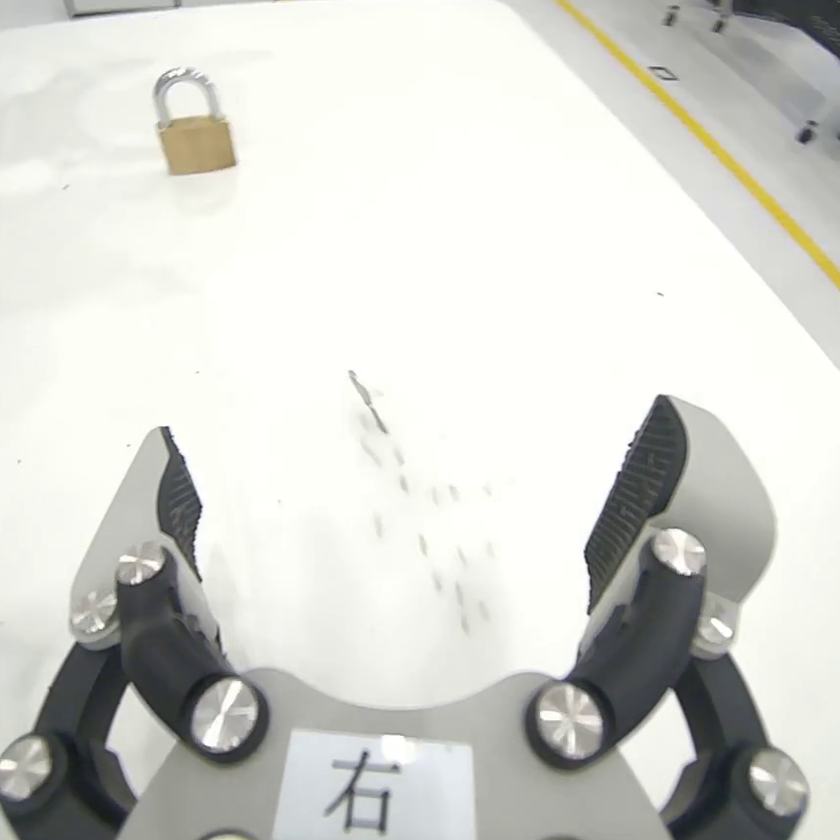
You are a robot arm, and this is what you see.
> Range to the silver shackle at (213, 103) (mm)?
roughly 295 mm
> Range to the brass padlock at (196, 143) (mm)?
roughly 302 mm
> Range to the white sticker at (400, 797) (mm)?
roughly 49 mm
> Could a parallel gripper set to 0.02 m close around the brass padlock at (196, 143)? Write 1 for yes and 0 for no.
0
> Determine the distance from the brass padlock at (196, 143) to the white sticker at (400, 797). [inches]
roughly 13.6 in
